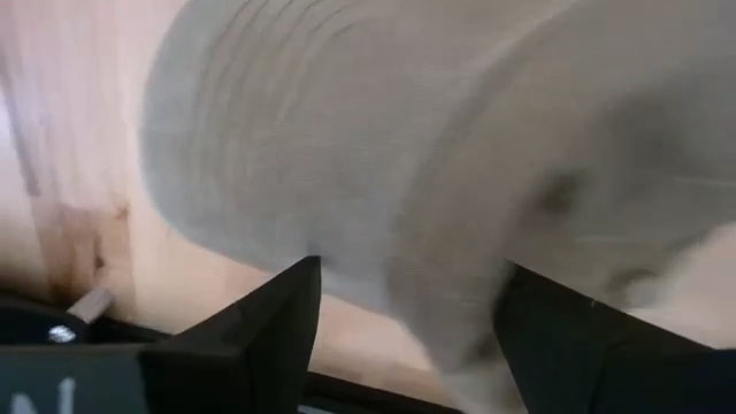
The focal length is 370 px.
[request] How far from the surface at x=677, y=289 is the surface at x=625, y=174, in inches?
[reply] 4.0 in.
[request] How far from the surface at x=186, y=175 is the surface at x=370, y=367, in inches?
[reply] 5.9 in.
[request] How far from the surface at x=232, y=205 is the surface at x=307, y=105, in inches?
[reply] 1.6 in.
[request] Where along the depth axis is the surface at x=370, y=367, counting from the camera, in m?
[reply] 0.211 m.
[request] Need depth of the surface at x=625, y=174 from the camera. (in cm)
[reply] 10.9 cm.
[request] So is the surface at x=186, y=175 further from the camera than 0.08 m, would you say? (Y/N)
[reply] Y.
